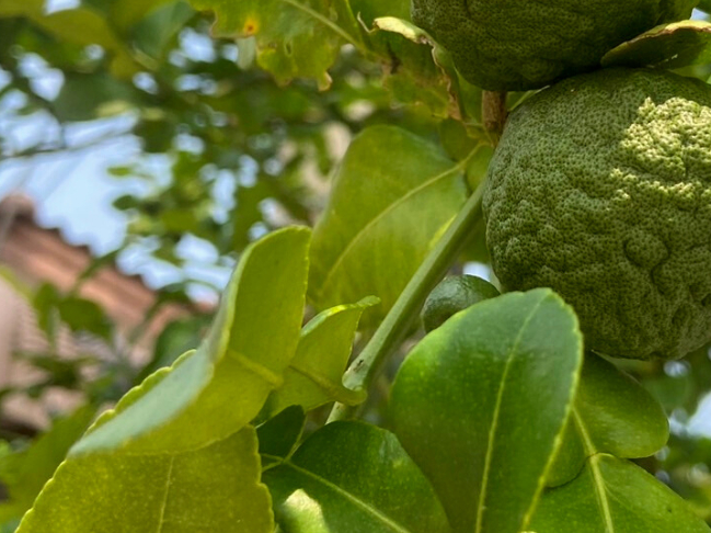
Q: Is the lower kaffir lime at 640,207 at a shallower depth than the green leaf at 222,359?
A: No
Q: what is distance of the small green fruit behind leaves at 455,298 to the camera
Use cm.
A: 30
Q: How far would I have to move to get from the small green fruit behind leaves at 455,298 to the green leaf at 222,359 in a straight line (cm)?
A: 7
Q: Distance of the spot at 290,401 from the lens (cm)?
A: 28
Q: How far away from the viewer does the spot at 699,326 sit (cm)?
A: 30
